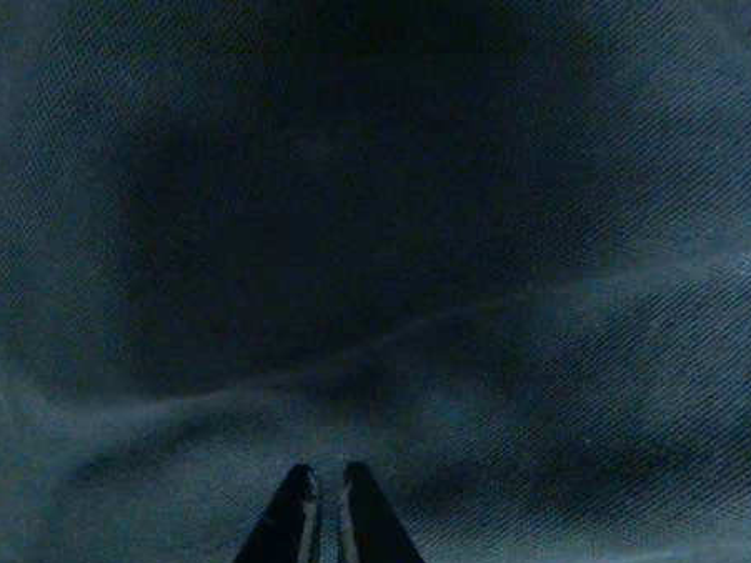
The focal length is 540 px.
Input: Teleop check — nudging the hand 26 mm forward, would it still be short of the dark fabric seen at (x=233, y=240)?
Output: Yes.
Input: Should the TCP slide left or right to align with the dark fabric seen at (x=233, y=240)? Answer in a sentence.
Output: With respect to the fingers, the dark fabric seen at (x=233, y=240) is located on the left.
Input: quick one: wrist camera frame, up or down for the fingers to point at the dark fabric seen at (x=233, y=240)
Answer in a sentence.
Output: To aim directly at the dark fabric seen at (x=233, y=240), the end effector must shift, in its own camera frame, up.
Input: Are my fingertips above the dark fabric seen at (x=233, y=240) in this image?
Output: No.
